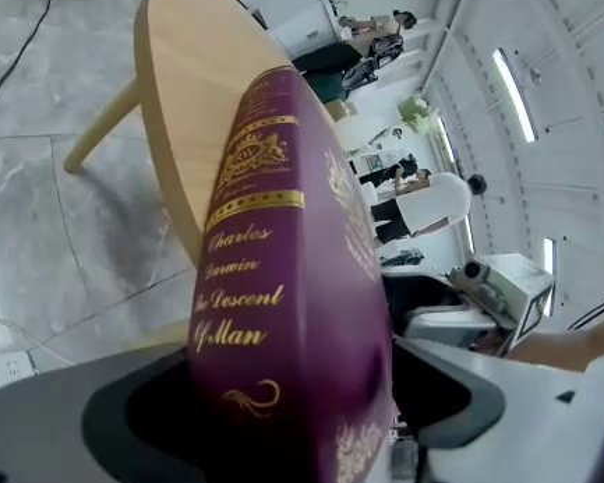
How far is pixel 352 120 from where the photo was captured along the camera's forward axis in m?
0.537

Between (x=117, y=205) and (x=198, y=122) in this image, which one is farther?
(x=117, y=205)

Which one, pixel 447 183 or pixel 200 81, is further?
pixel 447 183

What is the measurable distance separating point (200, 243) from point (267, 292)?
0.044 metres

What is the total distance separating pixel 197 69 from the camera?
0.097 m

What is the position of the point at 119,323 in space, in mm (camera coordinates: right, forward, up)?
(-403, 361, -179)

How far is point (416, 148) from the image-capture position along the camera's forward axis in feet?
15.046

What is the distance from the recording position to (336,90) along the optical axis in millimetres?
2556

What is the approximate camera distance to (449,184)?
168.7 cm

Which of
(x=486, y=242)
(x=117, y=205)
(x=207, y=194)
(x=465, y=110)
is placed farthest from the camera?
(x=486, y=242)

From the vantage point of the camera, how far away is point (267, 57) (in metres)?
0.208

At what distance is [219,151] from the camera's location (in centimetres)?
10.2

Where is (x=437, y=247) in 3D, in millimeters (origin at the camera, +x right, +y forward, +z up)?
(3531, 4944, -157)

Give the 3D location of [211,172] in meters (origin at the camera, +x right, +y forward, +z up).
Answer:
(-0.043, 0.094, 0.033)

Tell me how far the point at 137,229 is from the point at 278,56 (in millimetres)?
492

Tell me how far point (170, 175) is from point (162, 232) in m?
0.536

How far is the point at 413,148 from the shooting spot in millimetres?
4605

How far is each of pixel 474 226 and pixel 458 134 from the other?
2223mm

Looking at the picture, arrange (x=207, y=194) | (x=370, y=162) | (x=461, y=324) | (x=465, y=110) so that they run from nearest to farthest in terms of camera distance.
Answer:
(x=207, y=194) → (x=461, y=324) → (x=370, y=162) → (x=465, y=110)

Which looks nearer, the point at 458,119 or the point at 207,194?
the point at 207,194

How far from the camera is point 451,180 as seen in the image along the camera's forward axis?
1684 mm

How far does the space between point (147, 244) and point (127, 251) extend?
54 mm

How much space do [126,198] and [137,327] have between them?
12.51 inches
